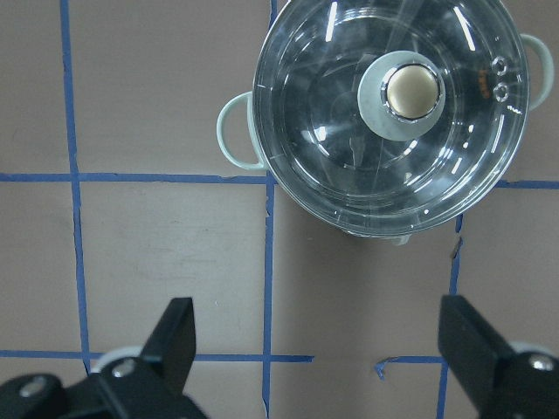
The z-distance from the camera to point <15, 353> is 53.3 cm.
The estimated distance from point <498, 174> to point <325, 78> is 19.5 cm.
Along the optical axis, point <325, 78> is offset behind point <406, 72> by 13.9 cm.
Seen from the camera, point <486, 215> lies further off than point <498, 174> by about 14.9 cm.
Looking at point <173, 401> and point <75, 115>, what sits nearer the lens is point <173, 401>.
The segment joining point <486, 215> and point <173, 401> has a length of 50.9 cm.
